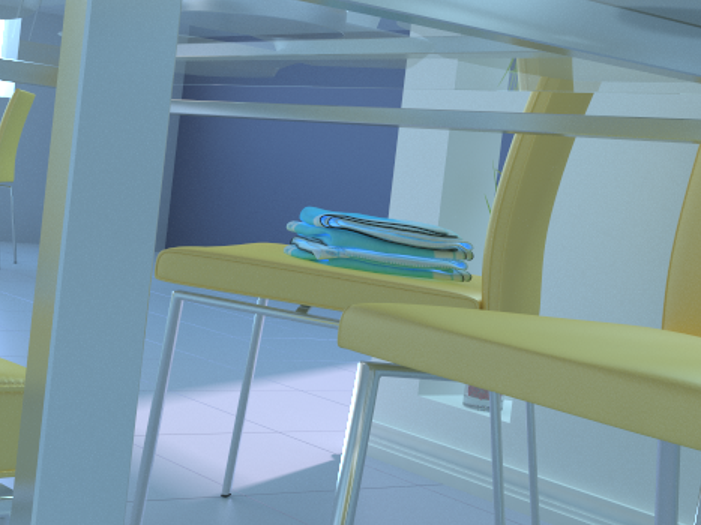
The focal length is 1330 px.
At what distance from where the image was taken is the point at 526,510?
6.95ft

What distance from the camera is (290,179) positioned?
627 cm

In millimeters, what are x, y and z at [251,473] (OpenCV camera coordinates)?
(-160, 339, 2146)

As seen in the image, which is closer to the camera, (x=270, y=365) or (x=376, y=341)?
(x=376, y=341)

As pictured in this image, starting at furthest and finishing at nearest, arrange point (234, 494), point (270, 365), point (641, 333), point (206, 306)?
point (206, 306) > point (270, 365) > point (234, 494) > point (641, 333)

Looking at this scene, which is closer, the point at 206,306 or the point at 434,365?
the point at 434,365

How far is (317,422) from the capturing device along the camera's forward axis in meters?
2.67

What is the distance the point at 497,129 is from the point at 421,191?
1.23 metres

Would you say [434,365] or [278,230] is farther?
[278,230]

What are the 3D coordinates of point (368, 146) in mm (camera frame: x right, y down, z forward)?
(76, -509, 5848)

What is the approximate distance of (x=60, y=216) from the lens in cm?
38

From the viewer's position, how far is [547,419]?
2111 millimetres

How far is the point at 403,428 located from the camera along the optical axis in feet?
7.74

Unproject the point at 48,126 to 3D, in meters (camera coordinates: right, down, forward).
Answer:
(-1.51, -0.68, 6.55)

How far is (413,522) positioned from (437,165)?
0.65 m

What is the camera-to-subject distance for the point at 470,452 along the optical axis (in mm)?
2232

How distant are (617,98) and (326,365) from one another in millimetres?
1626

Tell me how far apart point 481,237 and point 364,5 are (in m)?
1.85

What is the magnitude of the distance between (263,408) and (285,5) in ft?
6.69

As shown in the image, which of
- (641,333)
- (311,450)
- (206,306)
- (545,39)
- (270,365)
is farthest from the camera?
(206,306)

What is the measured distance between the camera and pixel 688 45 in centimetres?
68

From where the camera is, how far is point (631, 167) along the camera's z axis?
2.01m

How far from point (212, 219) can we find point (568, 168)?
4.76 metres
